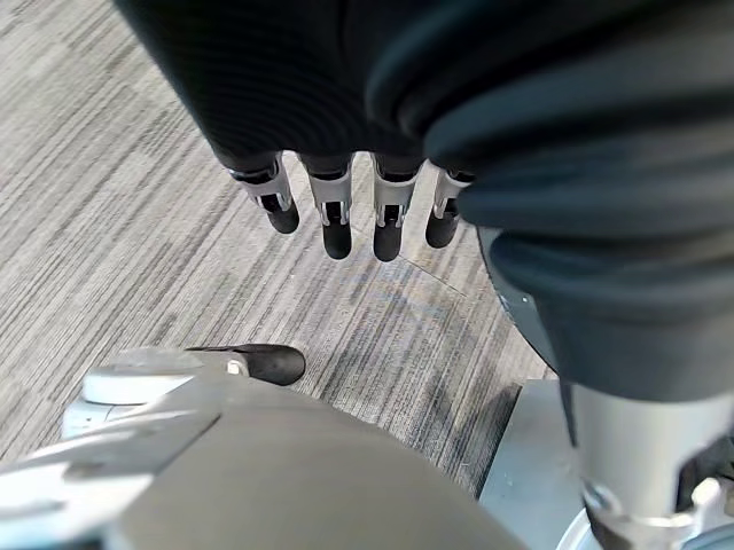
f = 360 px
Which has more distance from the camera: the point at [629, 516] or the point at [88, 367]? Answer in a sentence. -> Of the point at [88, 367] and the point at [629, 516], the camera is farther from the point at [88, 367].
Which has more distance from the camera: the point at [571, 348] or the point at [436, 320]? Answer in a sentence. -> Of the point at [436, 320] and the point at [571, 348], the camera is farther from the point at [436, 320].
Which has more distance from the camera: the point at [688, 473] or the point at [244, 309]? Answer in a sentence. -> Of the point at [244, 309] and the point at [688, 473], the camera is farther from the point at [244, 309].
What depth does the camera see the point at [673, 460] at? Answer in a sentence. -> The camera is separated from the point at [673, 460] by 2.7 inches.
